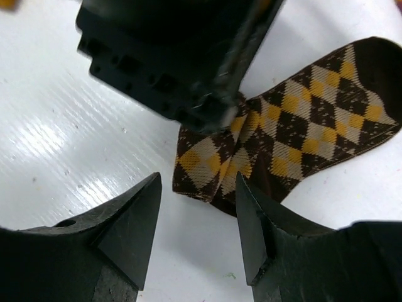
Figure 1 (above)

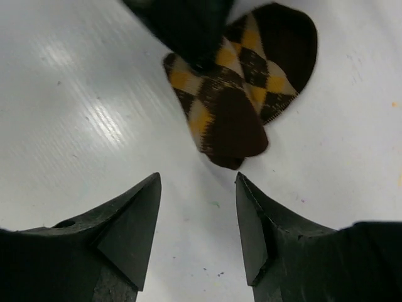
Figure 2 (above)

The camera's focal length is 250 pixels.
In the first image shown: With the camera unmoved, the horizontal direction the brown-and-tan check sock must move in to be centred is left.
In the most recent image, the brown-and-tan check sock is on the right.
